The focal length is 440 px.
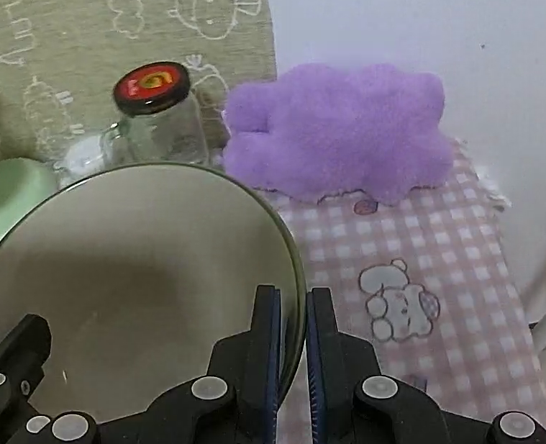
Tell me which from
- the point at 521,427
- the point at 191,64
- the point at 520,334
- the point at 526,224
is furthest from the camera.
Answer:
the point at 526,224

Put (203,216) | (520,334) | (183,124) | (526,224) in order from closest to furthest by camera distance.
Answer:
1. (203,216)
2. (520,334)
3. (183,124)
4. (526,224)

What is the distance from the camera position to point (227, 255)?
163mm

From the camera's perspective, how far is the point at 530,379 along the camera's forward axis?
299mm

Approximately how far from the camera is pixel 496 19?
393 millimetres

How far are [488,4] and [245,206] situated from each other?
0.392 meters

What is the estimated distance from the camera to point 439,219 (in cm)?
41.8

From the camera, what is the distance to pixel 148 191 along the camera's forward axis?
0.169 m

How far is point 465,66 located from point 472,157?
5.55 inches

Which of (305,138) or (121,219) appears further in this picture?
(305,138)

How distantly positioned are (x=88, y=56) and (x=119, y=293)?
1.162ft

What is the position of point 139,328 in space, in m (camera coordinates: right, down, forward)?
(-0.058, 0.047, 0.184)

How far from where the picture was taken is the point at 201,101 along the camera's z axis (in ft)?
1.579

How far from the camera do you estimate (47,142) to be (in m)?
0.524

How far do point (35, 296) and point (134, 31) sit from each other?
1.123ft

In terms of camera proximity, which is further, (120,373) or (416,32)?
(416,32)

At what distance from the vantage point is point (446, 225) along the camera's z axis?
0.411 metres

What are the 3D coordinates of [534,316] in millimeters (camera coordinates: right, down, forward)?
(621, 239, 915)

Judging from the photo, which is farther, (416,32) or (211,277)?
(416,32)

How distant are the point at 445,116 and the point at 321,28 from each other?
0.188m

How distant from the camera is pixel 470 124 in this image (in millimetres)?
497

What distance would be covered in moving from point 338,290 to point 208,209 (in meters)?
0.240

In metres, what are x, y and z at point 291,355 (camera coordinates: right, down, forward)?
(0.005, 0.036, 0.116)
